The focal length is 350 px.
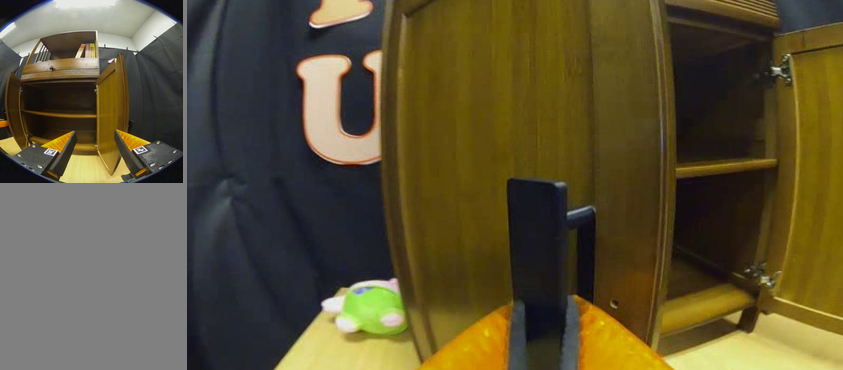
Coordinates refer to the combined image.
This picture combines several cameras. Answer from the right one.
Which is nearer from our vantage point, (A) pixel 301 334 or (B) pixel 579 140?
(B) pixel 579 140

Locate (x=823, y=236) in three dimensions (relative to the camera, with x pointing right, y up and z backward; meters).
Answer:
(0.398, -0.094, -0.302)

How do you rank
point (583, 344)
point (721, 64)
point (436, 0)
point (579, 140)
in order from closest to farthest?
point (583, 344), point (579, 140), point (436, 0), point (721, 64)

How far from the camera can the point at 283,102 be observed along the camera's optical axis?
69.9 cm

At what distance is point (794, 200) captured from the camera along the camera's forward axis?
353mm

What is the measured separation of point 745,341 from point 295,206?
1053 millimetres

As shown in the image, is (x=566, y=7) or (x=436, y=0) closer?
(x=566, y=7)

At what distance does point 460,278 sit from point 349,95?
0.679 meters

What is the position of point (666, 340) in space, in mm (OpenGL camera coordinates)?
(257, -321, -500)

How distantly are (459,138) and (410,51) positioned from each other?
13.4cm

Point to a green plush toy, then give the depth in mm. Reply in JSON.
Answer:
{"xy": [371, 309], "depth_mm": 546}

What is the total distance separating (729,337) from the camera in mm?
464

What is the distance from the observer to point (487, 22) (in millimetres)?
208

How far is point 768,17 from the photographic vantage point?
1.022 ft

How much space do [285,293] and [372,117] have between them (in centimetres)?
60.0

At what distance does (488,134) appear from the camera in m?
0.219

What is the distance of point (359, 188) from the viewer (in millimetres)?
795

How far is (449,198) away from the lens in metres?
0.269
